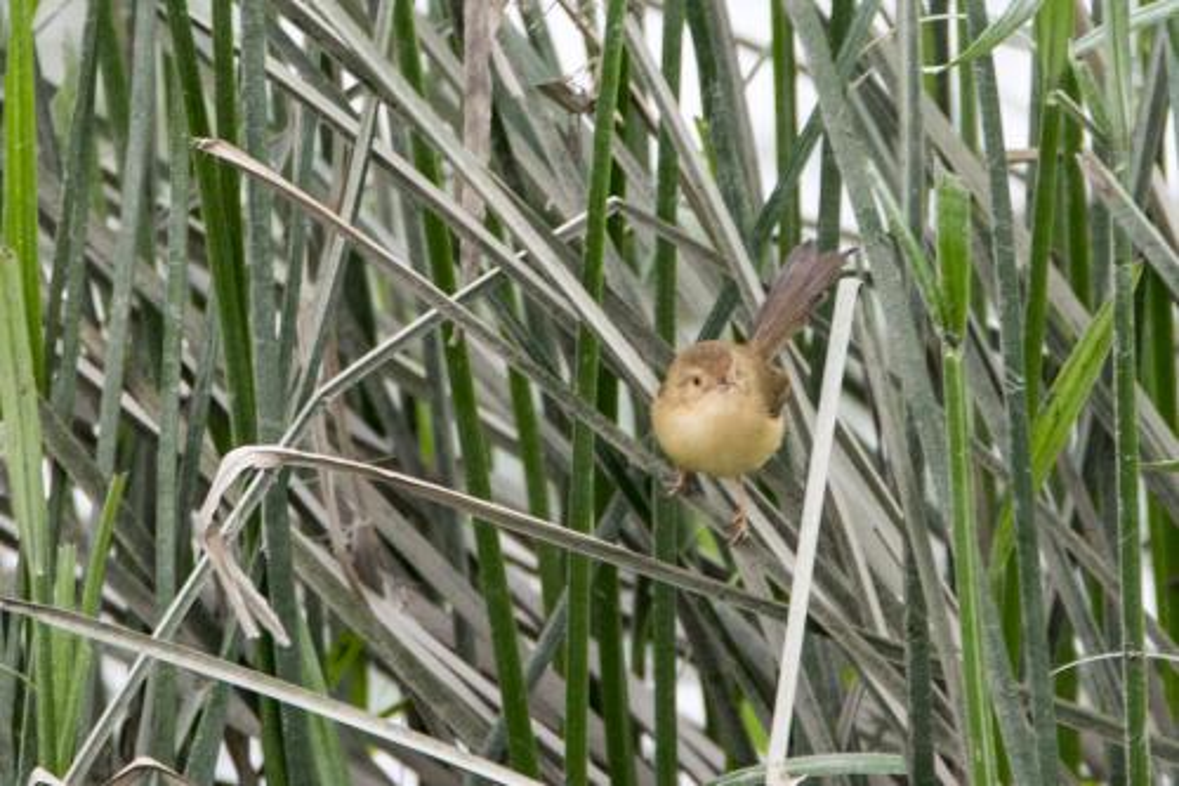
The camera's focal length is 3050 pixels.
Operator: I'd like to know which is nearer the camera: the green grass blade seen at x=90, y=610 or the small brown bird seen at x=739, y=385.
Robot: green grass blade
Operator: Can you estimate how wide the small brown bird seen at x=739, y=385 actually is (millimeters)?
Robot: 39
